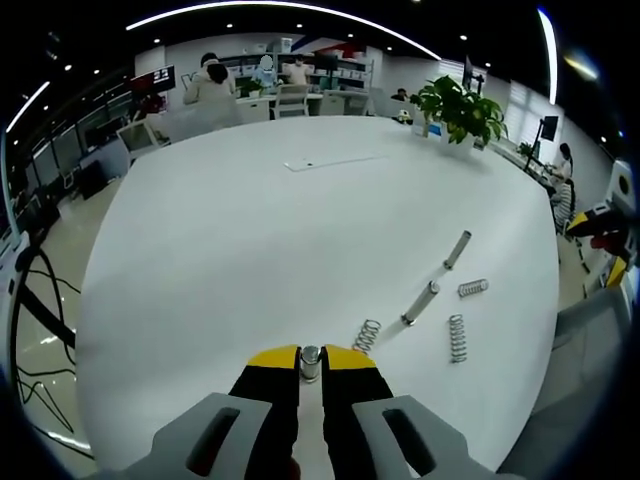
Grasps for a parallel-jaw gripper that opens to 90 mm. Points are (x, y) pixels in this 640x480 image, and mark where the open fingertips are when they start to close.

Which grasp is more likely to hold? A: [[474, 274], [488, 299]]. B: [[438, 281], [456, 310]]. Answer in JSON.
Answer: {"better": "A", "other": "misses"}

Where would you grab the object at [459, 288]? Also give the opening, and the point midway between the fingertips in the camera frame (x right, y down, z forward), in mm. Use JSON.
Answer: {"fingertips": [[468, 277], [479, 297]], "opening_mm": 34, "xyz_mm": [207, 50, 216]}

